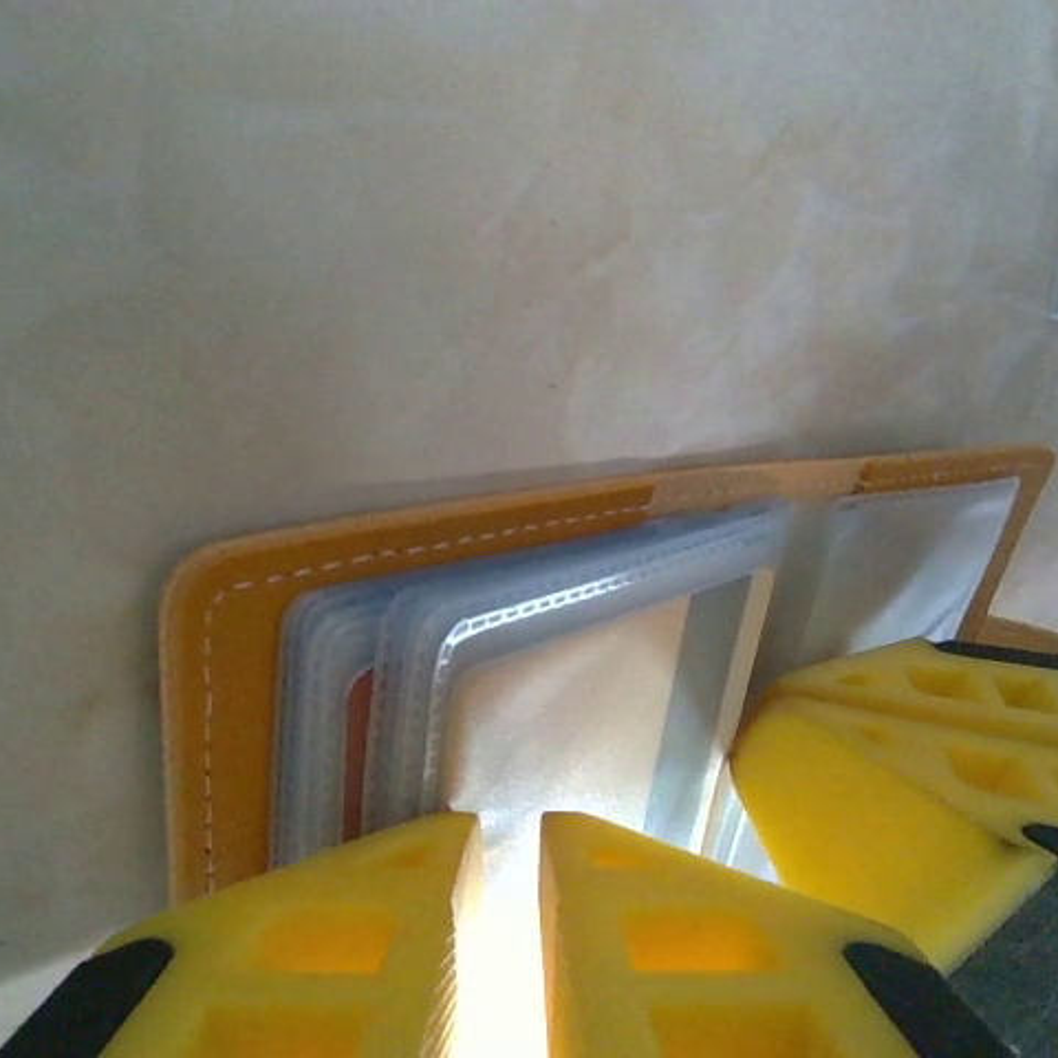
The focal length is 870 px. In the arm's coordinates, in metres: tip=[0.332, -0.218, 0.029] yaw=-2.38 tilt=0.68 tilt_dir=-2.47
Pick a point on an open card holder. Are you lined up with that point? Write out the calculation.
Open card holder: at (228, 664)
Spot straight below the gripper: (483, 831)
Offset right in the picture ≈ -0.022 m
Offset up in the picture ≈ 0.029 m
Picture right, in the arm's axes = (cos(yaw), sin(yaw)) = (cos(-2.38), sin(-2.38)) = (-0.724, -0.690)
Picture up, in the arm's axes = (-sin(yaw), cos(yaw)) = (0.690, -0.724)
Move = offset right × picture right + offset up × picture up = -0.022 × (-0.724, -0.690) + 0.029 × (0.690, -0.724) = (0.036, -0.006) m
Target = tip + move = (0.332, -0.218) + (0.036, -0.006) = (0.368, -0.224) m
Distance to move = √(0.036² + (-0.006)²) = 0.036 m
Lined up (within 0.02 m)? 0.036 ≥ 0.02, so no
